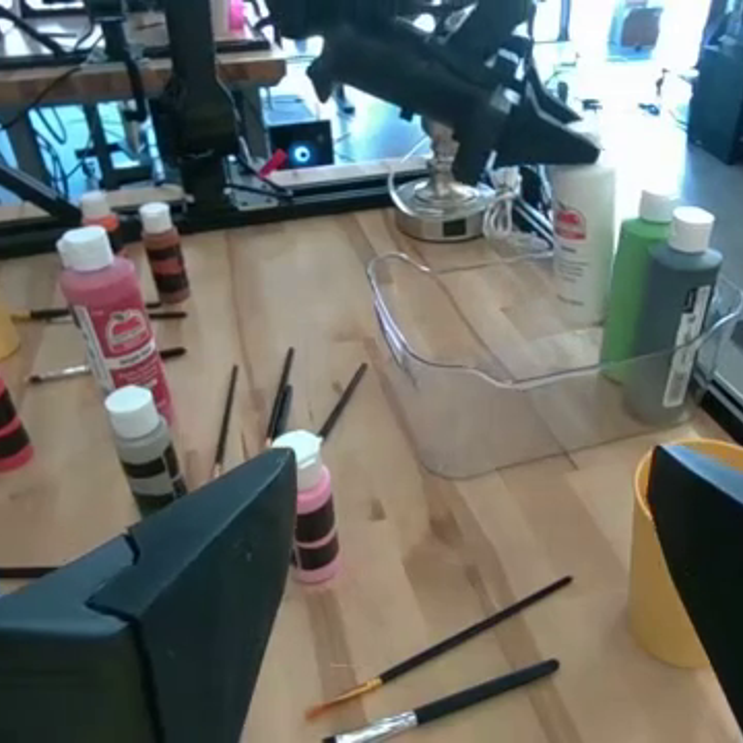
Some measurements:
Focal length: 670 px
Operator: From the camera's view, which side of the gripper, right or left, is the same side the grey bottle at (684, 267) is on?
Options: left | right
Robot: right
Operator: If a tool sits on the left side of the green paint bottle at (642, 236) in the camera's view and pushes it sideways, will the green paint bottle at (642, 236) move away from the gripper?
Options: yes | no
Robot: yes
